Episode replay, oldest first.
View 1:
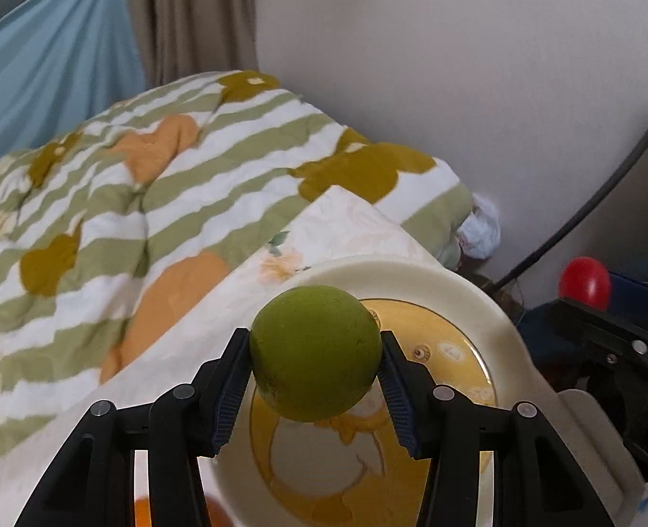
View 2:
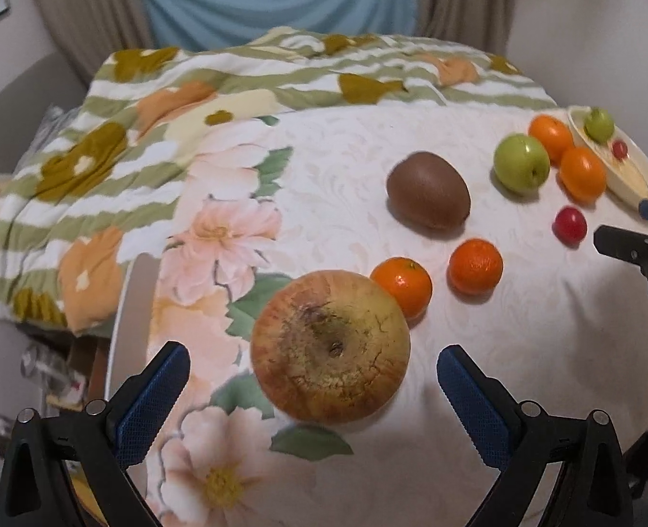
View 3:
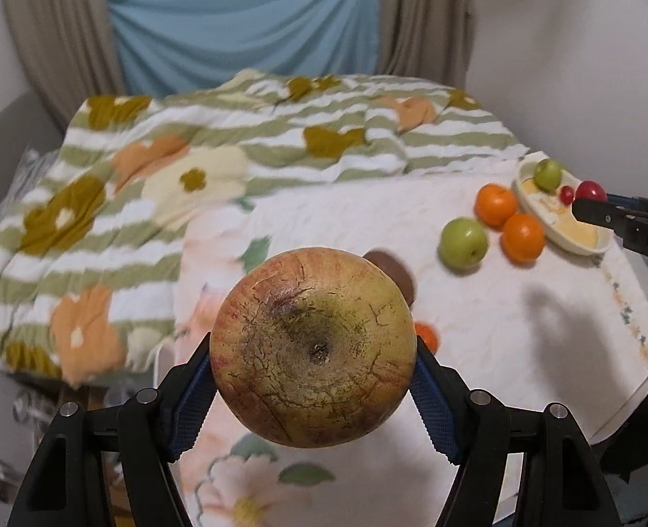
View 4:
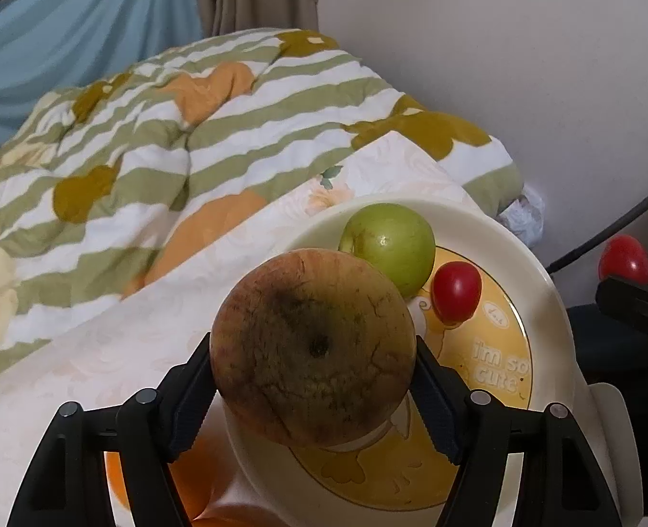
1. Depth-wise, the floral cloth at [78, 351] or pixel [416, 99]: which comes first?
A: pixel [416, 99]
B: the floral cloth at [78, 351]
B
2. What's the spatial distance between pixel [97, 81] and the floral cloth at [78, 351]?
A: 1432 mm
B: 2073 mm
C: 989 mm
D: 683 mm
C
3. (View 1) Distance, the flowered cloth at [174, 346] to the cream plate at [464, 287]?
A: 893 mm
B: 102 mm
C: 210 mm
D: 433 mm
C
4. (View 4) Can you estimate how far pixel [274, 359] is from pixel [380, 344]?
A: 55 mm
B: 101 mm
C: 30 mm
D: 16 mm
C
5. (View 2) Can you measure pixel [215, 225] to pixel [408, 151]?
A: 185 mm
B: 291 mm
A
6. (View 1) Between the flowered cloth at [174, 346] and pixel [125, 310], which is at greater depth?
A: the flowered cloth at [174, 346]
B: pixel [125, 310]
B
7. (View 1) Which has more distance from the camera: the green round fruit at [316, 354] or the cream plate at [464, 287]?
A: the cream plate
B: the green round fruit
A
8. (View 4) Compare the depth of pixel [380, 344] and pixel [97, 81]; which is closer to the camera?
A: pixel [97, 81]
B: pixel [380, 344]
B
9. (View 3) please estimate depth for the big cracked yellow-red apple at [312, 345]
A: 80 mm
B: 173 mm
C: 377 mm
A
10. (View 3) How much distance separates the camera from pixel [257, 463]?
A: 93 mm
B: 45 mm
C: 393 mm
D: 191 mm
D
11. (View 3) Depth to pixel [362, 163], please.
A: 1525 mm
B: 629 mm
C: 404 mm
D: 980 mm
B
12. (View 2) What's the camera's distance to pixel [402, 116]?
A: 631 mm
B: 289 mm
B
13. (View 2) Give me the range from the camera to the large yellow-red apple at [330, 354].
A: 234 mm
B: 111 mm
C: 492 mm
B
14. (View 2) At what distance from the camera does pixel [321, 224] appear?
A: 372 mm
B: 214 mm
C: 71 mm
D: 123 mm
B
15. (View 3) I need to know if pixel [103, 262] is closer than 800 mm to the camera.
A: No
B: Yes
B
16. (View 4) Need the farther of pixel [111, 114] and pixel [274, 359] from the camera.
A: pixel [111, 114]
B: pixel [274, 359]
A
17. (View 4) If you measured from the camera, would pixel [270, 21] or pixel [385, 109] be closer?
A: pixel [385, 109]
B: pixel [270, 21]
A
